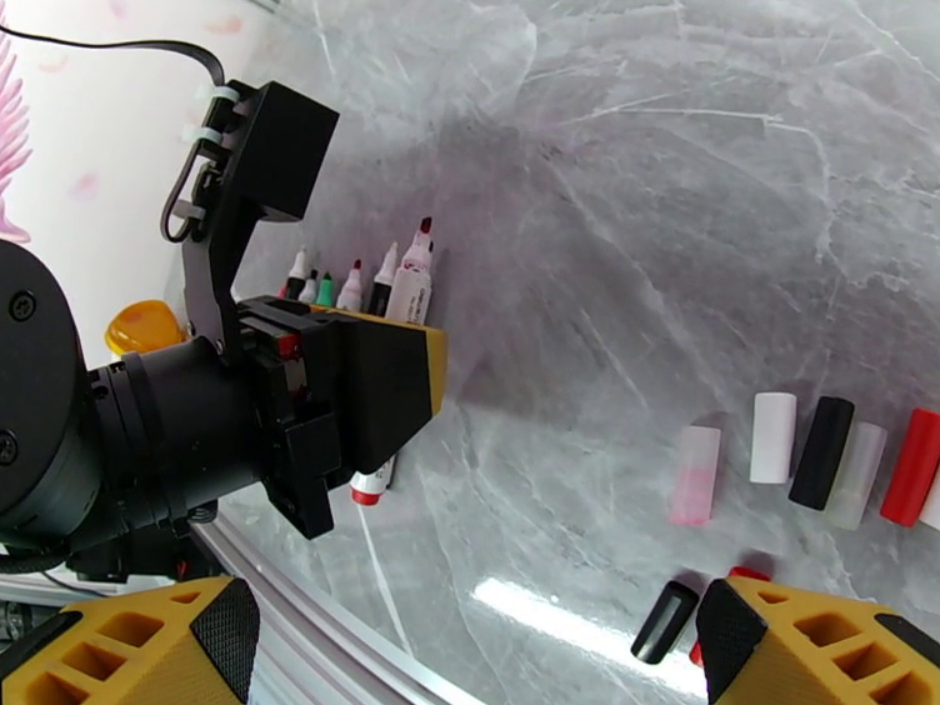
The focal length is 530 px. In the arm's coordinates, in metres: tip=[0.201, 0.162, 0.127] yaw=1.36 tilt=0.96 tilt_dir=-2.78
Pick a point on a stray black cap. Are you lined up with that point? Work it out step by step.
Stray black cap: at (664, 620)
Going straight down, the gripper lands at: (677, 550)
Gap right in the picture ~ -0.002 m
Gap up in the picture ~ -0.026 m
Picture right, in the arm's axes = (cos(yaw), sin(yaw)) = (cos(1.36), sin(1.36)) = (0.209, 0.978)
Picture up, in the arm's axes = (-sin(yaw), cos(yaw)) = (-0.978, 0.209)
Move = gap right * picture right + gap up * picture up = -0.002 * (0.209, 0.978) + (-0.026) * (-0.978, 0.209) = (0.025, -0.007) m
Goal = tip + move = (0.201, 0.162) + (0.025, -0.007) = (0.226, 0.155) m
Distance to move = sqrt(0.025**2 + (-0.007)**2) = 0.026 m
Lined up (within 0.02 m)? 0.026 >= 0.02, so no
